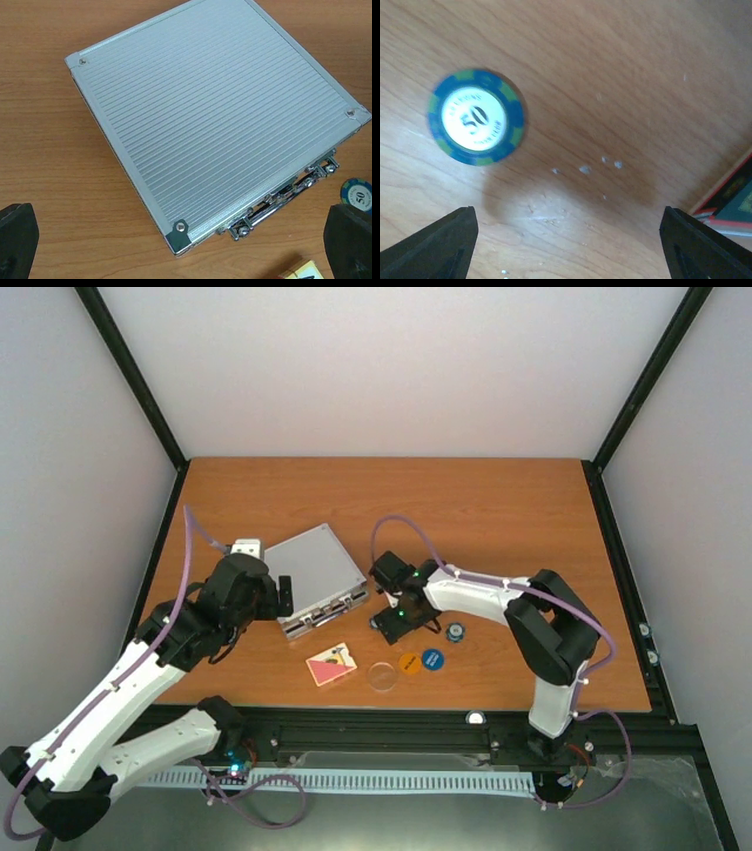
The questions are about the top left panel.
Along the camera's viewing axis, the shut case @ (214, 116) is 27.4cm out.
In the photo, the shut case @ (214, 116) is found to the right of the gripper.
